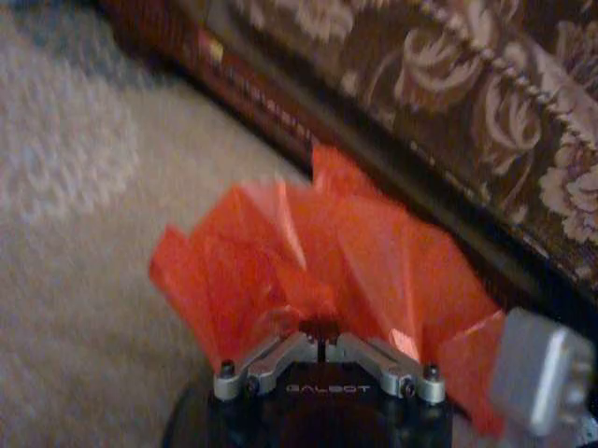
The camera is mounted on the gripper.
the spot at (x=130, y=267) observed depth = 493 mm.
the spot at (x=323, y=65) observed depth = 555 mm.
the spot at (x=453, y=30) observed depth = 508 mm.
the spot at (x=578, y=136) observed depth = 547 mm.
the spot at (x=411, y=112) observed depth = 560 mm.
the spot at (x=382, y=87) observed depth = 551 mm.
